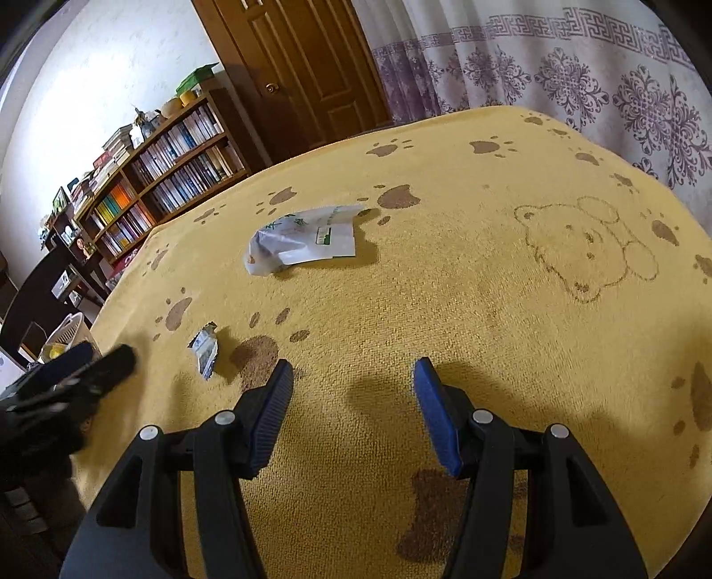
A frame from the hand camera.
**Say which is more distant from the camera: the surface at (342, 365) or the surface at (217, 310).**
The surface at (217, 310)

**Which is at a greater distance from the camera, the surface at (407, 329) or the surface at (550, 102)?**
The surface at (550, 102)

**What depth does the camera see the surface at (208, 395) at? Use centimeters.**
16.1 cm

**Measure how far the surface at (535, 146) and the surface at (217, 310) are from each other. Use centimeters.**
38.0 cm

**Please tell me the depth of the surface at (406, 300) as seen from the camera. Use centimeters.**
16.1 cm

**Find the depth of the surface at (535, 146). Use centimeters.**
23.3 cm

